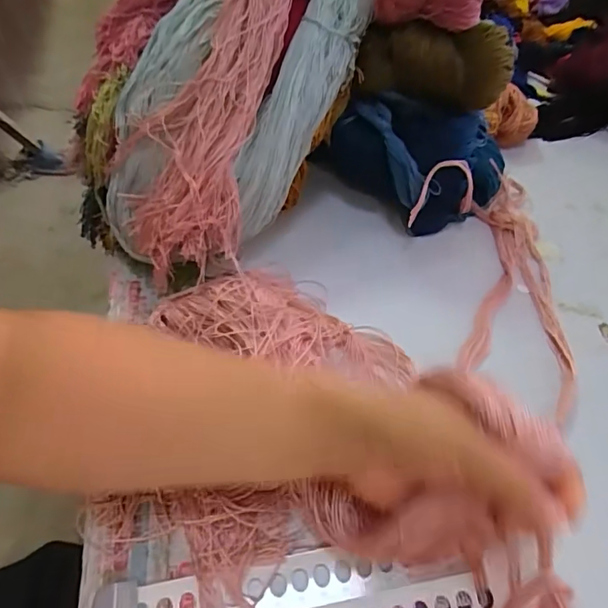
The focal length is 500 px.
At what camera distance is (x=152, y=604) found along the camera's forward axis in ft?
1.012

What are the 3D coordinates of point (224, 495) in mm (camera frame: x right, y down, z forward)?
(-52, 126, 338)

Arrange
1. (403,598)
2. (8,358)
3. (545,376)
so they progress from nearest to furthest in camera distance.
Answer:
(8,358)
(403,598)
(545,376)

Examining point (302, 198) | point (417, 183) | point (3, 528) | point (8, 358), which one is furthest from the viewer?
point (3, 528)

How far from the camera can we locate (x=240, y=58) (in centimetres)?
40.3

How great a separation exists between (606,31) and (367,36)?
445 millimetres

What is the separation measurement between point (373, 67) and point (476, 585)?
419 millimetres

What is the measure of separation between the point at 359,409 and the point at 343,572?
12.3 centimetres

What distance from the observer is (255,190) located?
1.426ft

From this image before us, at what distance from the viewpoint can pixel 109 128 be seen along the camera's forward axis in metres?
0.443

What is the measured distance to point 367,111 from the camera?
47.0 centimetres

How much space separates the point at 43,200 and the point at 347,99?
1.239 meters

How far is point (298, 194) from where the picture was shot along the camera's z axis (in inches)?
20.41

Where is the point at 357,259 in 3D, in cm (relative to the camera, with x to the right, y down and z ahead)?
(5.3, -4.5, 49.6)

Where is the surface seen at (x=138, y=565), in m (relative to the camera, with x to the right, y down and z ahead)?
(-0.102, 0.162, 0.321)

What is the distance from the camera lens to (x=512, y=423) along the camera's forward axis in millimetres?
258

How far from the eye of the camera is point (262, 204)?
1.460ft

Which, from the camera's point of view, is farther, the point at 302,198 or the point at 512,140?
the point at 512,140

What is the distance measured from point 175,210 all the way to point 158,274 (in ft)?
0.197

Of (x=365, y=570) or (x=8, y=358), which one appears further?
(x=365, y=570)

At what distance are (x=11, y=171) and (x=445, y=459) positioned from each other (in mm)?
1559

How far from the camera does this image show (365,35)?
45.1 cm
